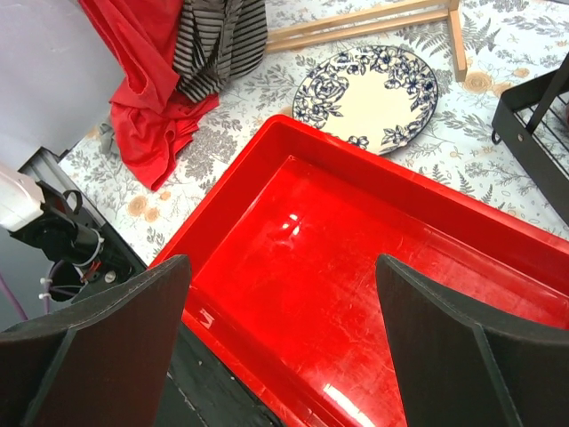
Operator: For the point at (116,368) and the point at (525,188), whose distance to the camera is larger?
Robot: The point at (525,188)
Operator: depth from camera for the point at (142,339)
Robot: About 10.0 centimeters
Operator: Quick one: depth of the point at (247,128)?
Robot: About 60.4 centimeters
Operator: How far is the point at (476,333) from where the picture was taken?
Robot: About 7.0 centimeters
